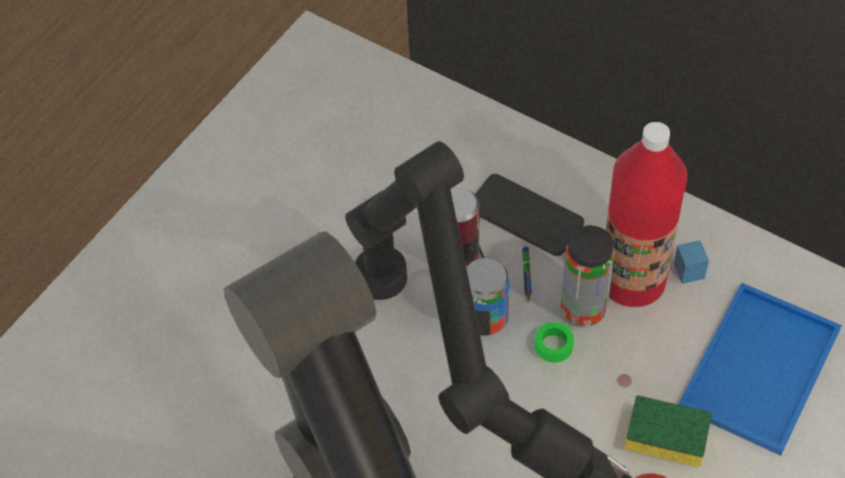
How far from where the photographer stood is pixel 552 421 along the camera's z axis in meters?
1.580

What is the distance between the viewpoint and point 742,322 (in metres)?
1.906

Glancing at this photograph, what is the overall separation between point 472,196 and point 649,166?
25.5cm

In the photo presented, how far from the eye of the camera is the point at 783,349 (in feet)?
6.175

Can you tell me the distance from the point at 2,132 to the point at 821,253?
183.8cm

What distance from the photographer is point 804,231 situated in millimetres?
2401

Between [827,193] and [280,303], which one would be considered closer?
[280,303]

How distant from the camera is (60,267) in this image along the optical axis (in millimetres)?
3090

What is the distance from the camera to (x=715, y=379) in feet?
6.102

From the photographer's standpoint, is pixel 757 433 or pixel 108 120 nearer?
pixel 757 433

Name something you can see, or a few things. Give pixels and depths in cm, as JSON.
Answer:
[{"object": "jar", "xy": [587, 275], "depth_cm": 180.7}]

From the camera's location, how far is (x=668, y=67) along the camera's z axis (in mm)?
2298

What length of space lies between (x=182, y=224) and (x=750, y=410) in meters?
0.795

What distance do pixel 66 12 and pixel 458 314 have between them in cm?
220.7

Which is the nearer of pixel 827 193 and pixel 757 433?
pixel 757 433

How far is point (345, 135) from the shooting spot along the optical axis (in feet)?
6.899

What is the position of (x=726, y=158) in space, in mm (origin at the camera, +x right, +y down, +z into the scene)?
(490, -129, 2379)

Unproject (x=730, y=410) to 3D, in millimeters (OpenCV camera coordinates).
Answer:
(383, 213, 1835)
